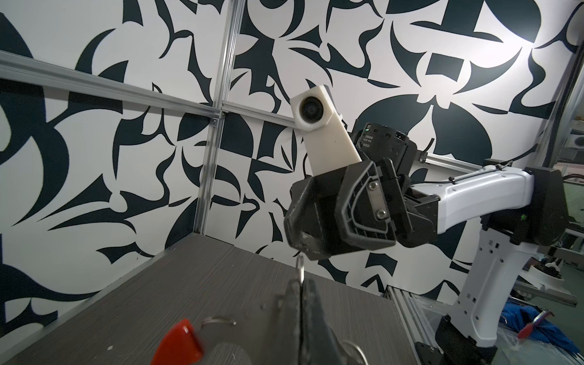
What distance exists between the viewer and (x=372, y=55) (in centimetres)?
64.0

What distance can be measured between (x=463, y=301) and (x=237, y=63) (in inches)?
33.82

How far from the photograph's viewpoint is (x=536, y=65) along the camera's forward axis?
0.564 m

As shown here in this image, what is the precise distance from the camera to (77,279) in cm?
46.1

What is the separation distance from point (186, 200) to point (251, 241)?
0.276 metres

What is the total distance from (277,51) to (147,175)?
1.743ft

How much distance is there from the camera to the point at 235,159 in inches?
30.99

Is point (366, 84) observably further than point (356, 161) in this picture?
Yes

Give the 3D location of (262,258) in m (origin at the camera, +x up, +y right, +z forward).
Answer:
(-0.242, -0.099, 0.741)

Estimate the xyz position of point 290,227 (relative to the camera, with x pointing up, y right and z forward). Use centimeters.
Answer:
(-2.4, 0.0, 12.1)

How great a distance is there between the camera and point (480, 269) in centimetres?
37.8

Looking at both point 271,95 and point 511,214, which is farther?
point 271,95

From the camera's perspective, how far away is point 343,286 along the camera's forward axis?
699mm

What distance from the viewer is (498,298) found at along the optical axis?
0.362 m

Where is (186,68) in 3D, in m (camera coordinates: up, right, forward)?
(0.296, -0.291, 0.580)

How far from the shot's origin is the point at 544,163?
0.575 meters

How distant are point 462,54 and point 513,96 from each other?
0.191 meters

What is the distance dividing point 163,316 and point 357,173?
0.524m

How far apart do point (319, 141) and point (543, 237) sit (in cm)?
39.1

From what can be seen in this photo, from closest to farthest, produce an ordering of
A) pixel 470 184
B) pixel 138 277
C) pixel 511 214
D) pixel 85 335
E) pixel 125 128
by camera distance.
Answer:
pixel 470 184
pixel 511 214
pixel 85 335
pixel 125 128
pixel 138 277

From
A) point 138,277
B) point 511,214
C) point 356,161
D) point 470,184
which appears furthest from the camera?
point 138,277

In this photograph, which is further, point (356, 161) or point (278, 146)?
point (278, 146)

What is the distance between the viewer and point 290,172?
29.75 inches
